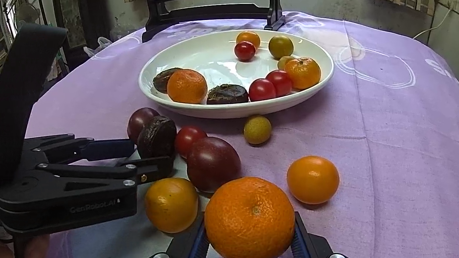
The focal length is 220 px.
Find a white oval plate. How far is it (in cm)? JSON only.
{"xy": [208, 54], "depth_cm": 33.1}
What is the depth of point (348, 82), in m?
0.27
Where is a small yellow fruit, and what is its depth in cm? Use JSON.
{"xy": [258, 129], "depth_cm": 19.0}
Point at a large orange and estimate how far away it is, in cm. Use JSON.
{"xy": [249, 215], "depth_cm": 9.7}
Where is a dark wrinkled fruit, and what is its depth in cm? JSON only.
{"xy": [156, 140], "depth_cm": 16.5}
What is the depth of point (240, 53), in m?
0.30
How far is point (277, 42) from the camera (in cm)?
29.3
